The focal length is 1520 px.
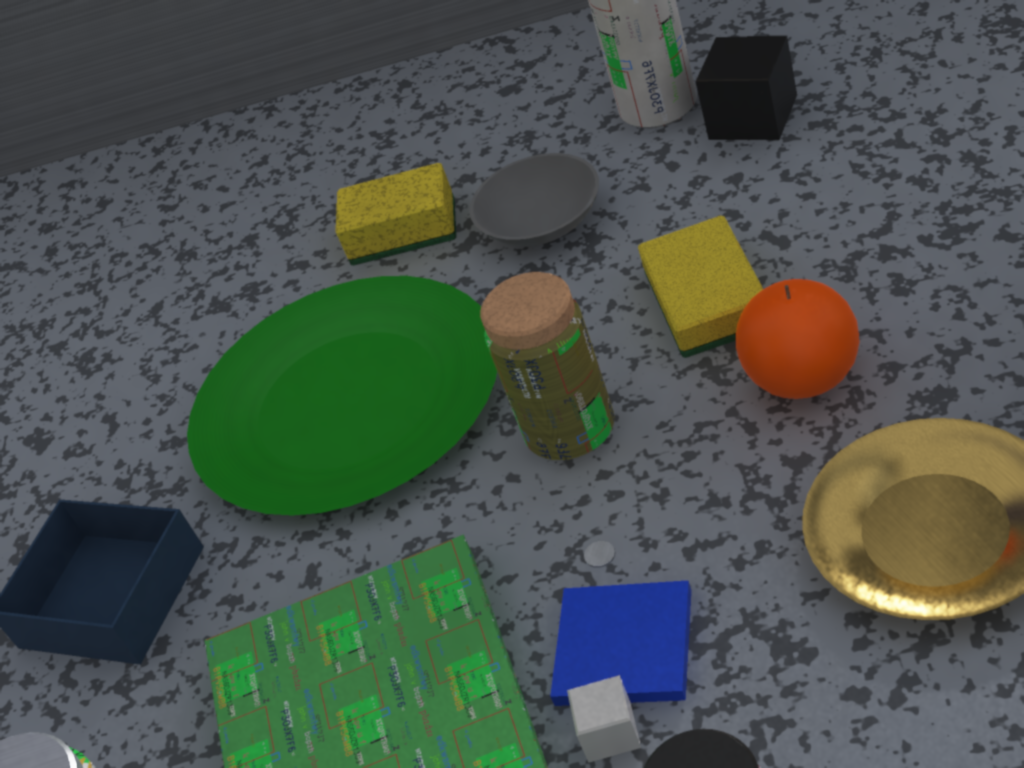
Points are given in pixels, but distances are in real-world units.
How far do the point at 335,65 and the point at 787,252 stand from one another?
53.2 cm

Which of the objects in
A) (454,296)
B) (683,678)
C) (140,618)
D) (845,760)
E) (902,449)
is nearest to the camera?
(845,760)

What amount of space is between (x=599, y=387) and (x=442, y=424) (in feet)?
0.410

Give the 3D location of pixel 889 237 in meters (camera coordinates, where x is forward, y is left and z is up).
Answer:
(1.072, -0.267, 0.104)

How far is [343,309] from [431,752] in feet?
1.387

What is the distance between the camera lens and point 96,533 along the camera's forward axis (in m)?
1.069

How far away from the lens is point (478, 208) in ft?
3.906

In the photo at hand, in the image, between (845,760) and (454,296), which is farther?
(454,296)

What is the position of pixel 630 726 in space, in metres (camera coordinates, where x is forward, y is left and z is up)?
(0.821, -0.064, -0.185)

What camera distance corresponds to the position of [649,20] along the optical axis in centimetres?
116.5

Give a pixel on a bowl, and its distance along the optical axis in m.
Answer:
(535, 199), 1.209 m

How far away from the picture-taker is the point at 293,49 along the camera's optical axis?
1406 mm

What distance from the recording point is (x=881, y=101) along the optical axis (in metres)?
1.183

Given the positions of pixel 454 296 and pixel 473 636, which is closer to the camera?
pixel 473 636

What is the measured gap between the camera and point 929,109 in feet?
3.807

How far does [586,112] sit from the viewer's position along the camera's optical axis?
4.206ft

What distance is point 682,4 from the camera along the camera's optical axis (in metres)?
1.360

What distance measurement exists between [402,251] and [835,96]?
0.365 m

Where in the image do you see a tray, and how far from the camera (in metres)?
(98, 580), 1.041 metres
